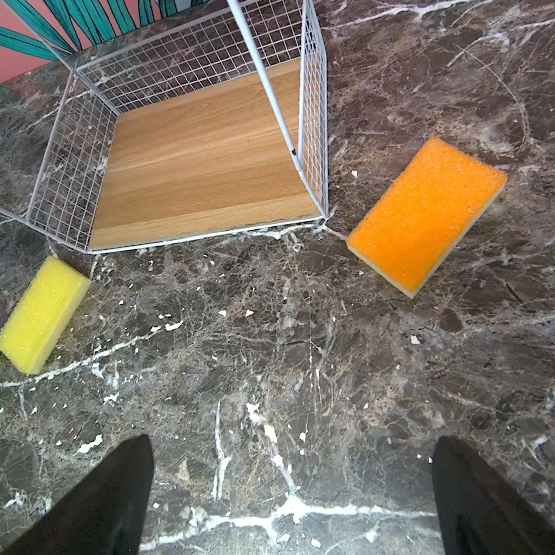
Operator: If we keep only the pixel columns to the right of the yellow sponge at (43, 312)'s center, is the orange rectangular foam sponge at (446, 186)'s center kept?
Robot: Yes.
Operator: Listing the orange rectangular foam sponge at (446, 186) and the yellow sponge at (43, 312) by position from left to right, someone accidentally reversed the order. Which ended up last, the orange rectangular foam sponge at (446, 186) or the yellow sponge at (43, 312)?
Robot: The yellow sponge.
